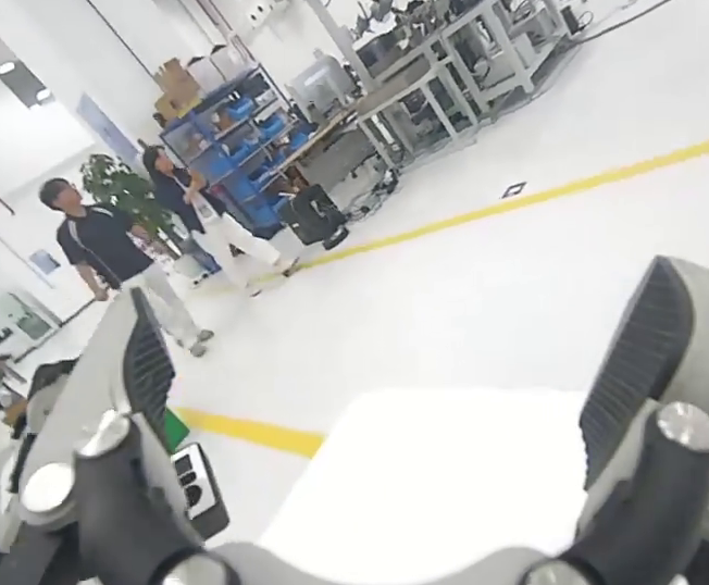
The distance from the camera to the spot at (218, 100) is 4.98 m.
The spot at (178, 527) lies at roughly 0.07 m from the camera.
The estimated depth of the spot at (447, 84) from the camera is 3.80 m.
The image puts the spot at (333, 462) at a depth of 0.65 m.
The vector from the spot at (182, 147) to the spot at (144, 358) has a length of 5.49 m.
